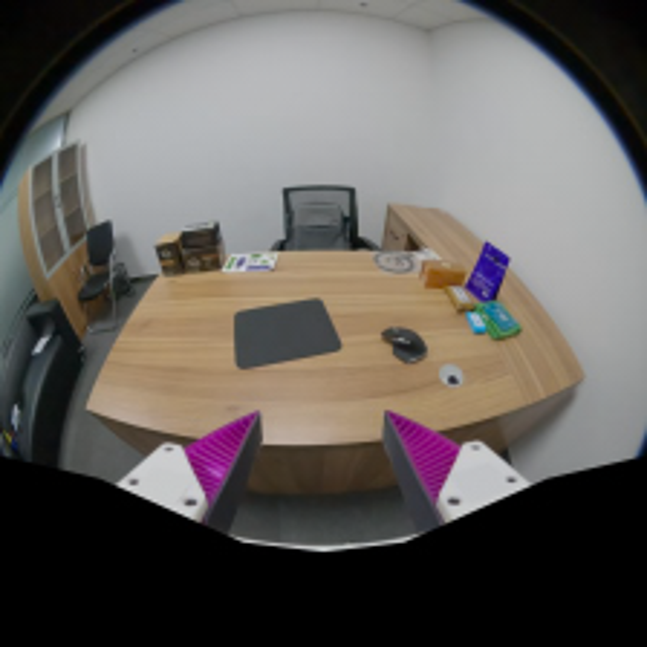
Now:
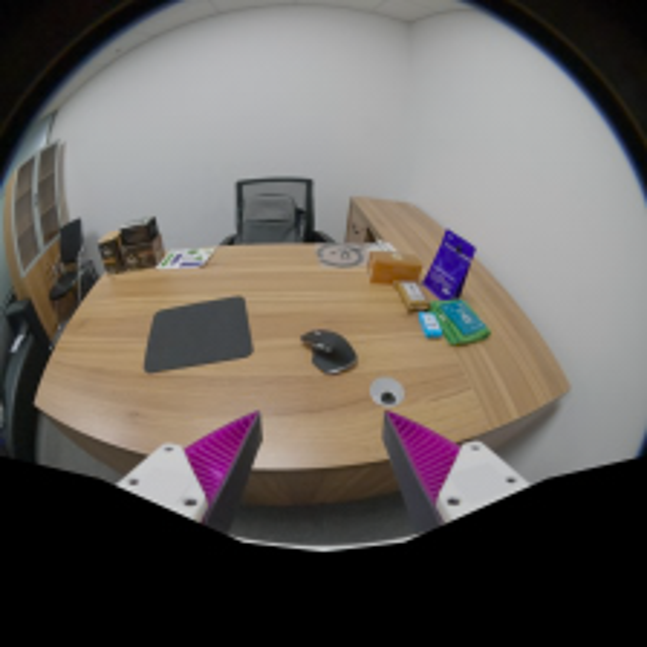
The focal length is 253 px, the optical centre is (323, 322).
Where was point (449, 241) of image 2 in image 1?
[488, 251]
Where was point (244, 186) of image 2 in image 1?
[290, 193]
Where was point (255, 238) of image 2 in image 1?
[307, 243]
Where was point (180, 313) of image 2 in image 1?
[262, 313]
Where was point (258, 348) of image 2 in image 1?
[345, 343]
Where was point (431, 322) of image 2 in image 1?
[477, 320]
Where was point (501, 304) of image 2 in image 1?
[528, 305]
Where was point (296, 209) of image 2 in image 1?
[342, 216]
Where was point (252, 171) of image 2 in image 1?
[293, 179]
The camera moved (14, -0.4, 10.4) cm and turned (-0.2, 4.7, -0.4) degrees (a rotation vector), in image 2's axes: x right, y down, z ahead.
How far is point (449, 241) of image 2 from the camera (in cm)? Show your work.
Same point in image 1: (488, 251)
Lens distortion: too large to triangulate
Estimated depth ≈ 65.3 cm
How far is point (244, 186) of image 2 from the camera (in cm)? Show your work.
Same point in image 1: (290, 193)
Lens distortion: too large to triangulate
Estimated depth ≈ 117.9 cm
